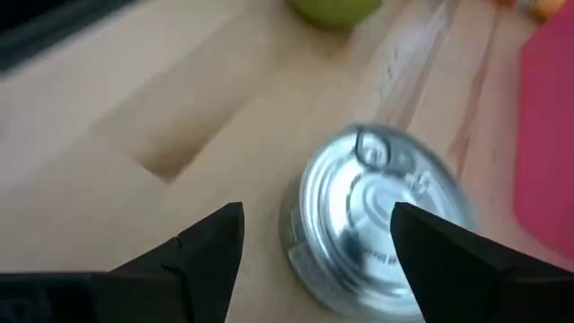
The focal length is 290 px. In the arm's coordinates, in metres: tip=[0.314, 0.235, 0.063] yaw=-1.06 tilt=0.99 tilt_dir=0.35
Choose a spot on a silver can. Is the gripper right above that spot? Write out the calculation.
Silver can: at (377, 228)
Going straight down, the gripper lands at: (310, 219)
Error right in the image ≈ 0.029 m
Error up in the image ≈ -0.001 m
Image right, in the arm's axes = (cos(yaw), sin(yaw)) = (cos(-1.06), sin(-1.06)) = (0.489, -0.872)
Image up, in the arm's axes = (-sin(yaw), cos(yaw)) = (0.872, 0.489)
Move = error right × image right + error up × image up = 0.029 × (0.489, -0.872) + (-0.001) × (0.872, 0.489) = (0.013, -0.026) m
Target = tip + move = (0.314, 0.235) + (0.013, -0.026) = (0.327, 0.209) m
Length of the move = √(0.013² + (-0.026)²) = 0.029 m
Lined up (within 0.02 m)? 0.029 ≥ 0.02, so no
